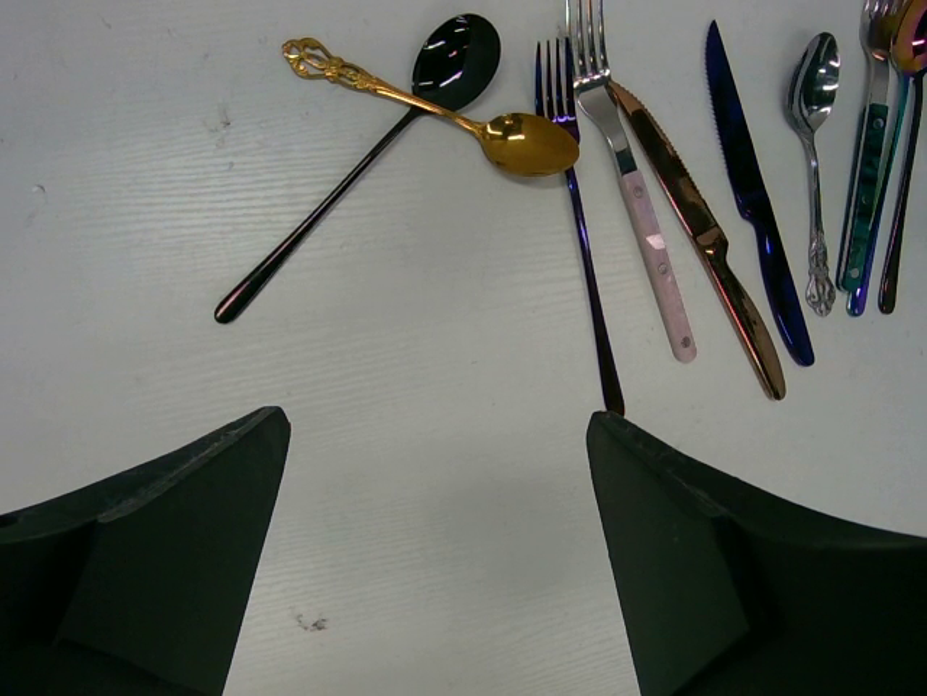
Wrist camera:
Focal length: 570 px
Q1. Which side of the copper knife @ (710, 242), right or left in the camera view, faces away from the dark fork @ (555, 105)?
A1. right

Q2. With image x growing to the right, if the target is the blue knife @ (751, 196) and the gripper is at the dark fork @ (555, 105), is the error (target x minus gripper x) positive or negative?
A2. positive

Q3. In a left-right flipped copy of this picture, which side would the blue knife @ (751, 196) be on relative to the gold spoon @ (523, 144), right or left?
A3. left

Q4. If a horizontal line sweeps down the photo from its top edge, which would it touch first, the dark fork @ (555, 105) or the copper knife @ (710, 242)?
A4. the dark fork

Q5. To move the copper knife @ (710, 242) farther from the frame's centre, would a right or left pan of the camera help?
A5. left

